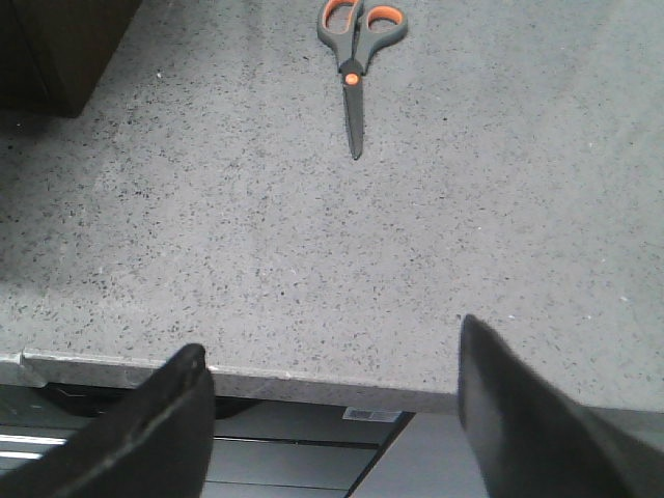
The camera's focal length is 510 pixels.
(1) Depth of the surface at x=475, y=112 from the viewer?
Solution: 41 centimeters
(2) How far does the camera sit from the scissors at x=353, y=64?
Solution: 41 centimeters
(3) Distance of the surface at x=126, y=341 from the lens?
Solution: 27 centimeters
(4) please estimate depth for the surface at x=160, y=321
Solution: 28 centimeters
(5) Taking depth into account, what's the distance between the surface at x=131, y=191 and the scissors at x=353, y=64?
Solution: 20 centimeters
(6) Please tell me the depth of the surface at x=628, y=144 as seen from the camera.
Solution: 40 centimeters
(7) Of the surface at x=224, y=59 and the surface at x=131, y=191, which lies nearer to the camera?
Solution: the surface at x=131, y=191
(8) Is the separation between the surface at x=256, y=21 and the camera under 90 centimeters? Yes or no?
Solution: yes
